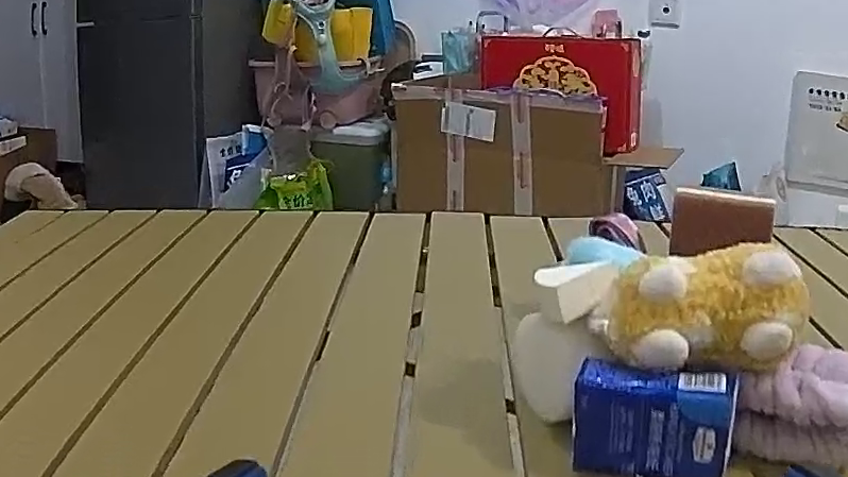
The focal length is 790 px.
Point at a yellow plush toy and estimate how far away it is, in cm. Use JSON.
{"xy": [723, 308], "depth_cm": 33.8}
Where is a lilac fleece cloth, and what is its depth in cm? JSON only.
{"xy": [811, 409], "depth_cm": 36.3}
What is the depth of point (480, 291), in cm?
60.1
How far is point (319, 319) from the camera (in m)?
0.535
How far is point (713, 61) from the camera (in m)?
2.181
